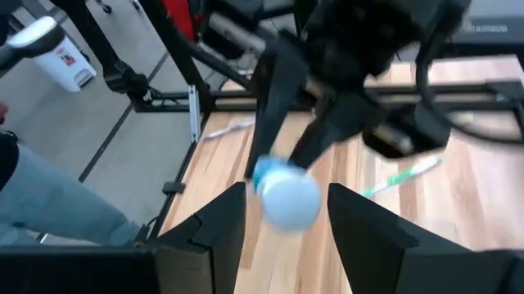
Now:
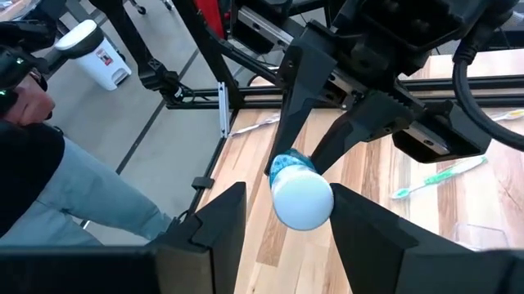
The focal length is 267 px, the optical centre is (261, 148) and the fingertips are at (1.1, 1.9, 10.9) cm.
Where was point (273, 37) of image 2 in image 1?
[245, 43]
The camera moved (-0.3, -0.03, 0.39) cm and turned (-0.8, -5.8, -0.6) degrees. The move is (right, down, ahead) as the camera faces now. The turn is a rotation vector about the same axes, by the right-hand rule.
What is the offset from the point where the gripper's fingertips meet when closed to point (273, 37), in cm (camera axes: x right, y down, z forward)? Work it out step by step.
Same point in image 1: (245, 43)
Lens distortion: small
Without the rotation = (245, 43) rotated by (0.8, 5.8, 0.6) degrees = (273, 39)
Parallax in y = 39 - 37 = 2 px, too small to triangulate
Depth ~ 18.5 cm
Right of the camera = (x - centre x) * depth / focal length = (273 - 261) * 18.5 / 267 = 0.8 cm
Down from the camera = (y - centre y) * depth / focal length = (37 - 148) * 18.5 / 267 = -7.7 cm
From the fingertips = (right, down, depth) - fingertips = (0.8, -7.7, 18.5) - (1.1, 1.9, 10.9) = (-0.3, -9.6, 7.6) cm
Would the fingertips close on that exact spot? no
